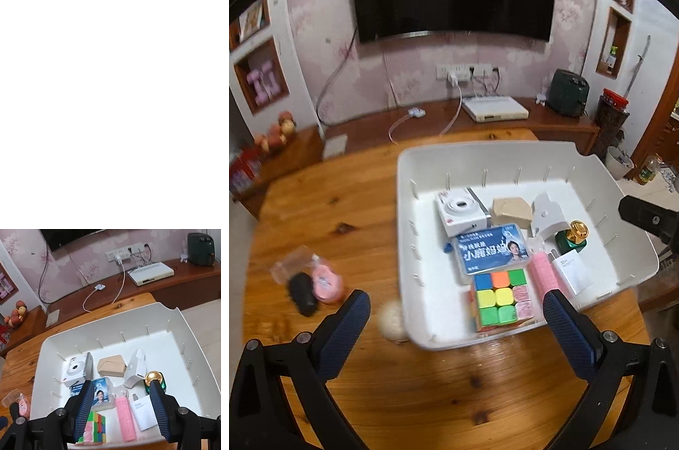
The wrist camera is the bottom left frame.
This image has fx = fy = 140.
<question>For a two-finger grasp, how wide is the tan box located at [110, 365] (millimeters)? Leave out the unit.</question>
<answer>43</answer>
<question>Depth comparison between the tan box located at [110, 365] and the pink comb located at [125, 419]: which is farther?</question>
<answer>tan box</answer>
